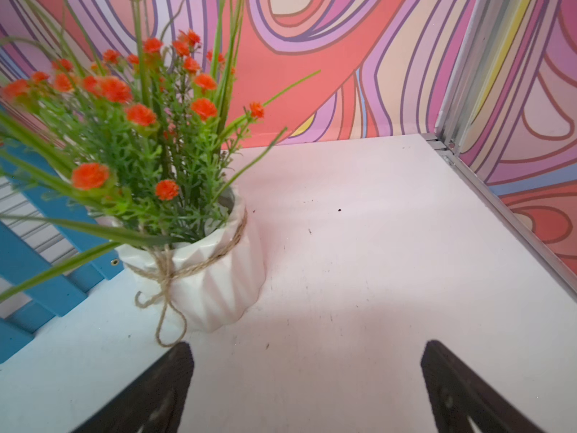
1. distance left right from fingers to the white pot at (214,295)? Round it. Write numbers in words.
left by seven centimetres
2. Project the fingertip-to-white pot at (214,295) vector onto the approach axis: how long is it? Round it. Write numbers in words.
six centimetres
